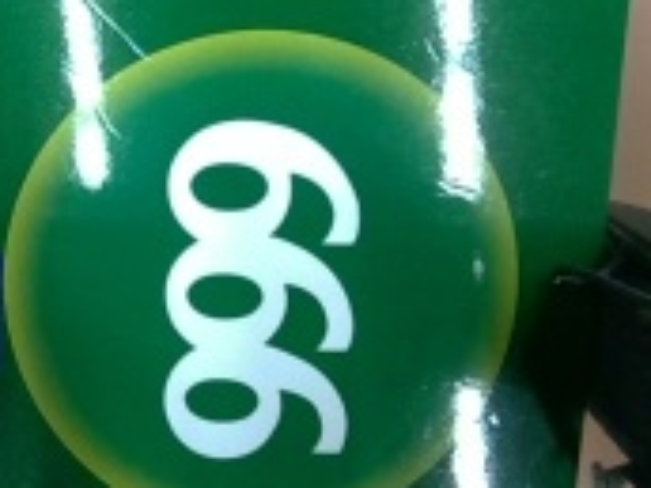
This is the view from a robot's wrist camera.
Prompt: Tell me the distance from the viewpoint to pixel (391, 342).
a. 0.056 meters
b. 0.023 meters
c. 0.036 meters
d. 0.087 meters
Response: d. 0.087 meters

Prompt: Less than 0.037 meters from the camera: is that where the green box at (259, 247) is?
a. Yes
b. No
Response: b. No

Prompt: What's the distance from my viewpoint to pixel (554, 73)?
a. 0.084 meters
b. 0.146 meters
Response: a. 0.084 meters

